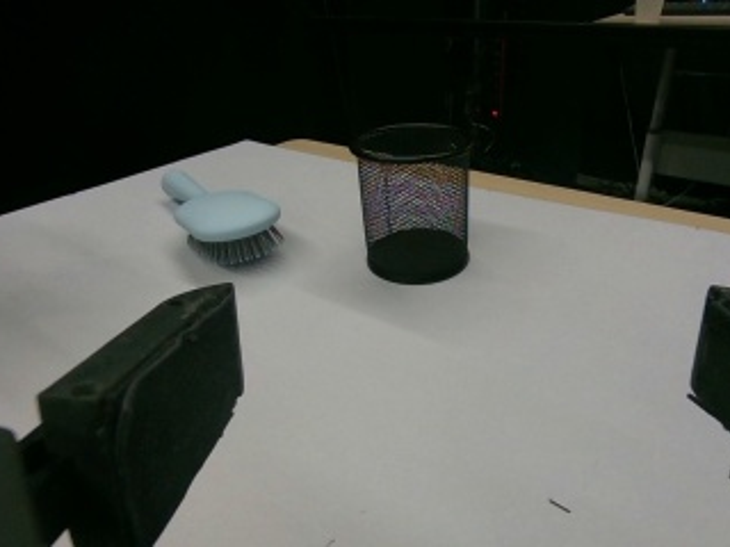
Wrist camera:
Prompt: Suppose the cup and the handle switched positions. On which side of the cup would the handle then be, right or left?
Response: right

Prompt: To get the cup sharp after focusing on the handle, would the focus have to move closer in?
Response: yes

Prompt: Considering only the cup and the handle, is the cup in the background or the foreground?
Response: the foreground

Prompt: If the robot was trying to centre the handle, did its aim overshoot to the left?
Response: no

